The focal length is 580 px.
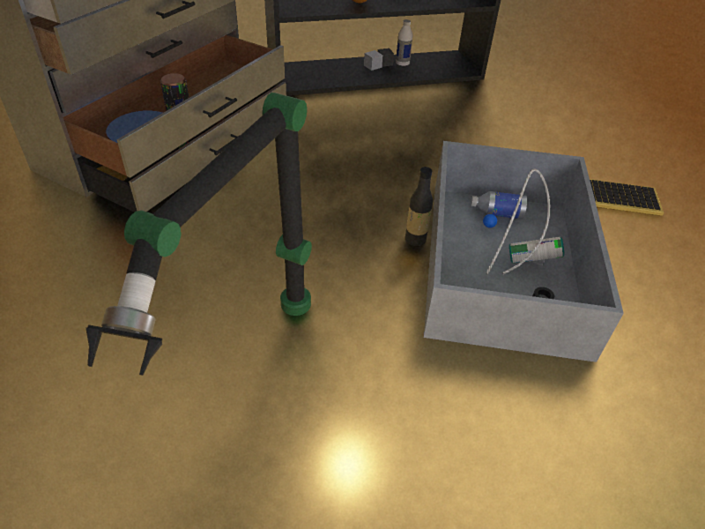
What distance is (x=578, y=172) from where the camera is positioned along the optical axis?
1.630m

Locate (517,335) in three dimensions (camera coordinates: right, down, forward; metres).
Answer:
(0.375, 0.161, 1.310)

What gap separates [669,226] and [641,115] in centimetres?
67.2

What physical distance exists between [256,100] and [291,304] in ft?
2.725

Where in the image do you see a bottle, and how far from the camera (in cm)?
(419, 210), 150.9 cm

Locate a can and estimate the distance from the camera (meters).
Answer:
(539, 253), 1.485 meters

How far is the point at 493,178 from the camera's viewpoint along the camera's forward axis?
172.2cm

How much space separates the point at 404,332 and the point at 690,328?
708 millimetres

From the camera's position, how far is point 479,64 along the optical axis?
7.629ft

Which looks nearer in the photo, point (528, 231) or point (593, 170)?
point (528, 231)

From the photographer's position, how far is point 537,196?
1.742 meters

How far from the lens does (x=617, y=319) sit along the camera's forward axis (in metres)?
1.229

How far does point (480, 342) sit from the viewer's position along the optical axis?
4.413 feet

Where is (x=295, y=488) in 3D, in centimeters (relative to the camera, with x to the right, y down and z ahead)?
(-10.7, 42.1, 108.8)

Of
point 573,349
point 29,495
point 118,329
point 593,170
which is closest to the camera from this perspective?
point 118,329

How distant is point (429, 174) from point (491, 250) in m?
0.302

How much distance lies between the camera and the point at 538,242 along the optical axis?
58.80 inches

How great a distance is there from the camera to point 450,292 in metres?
1.247

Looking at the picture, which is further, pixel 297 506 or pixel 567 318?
pixel 567 318
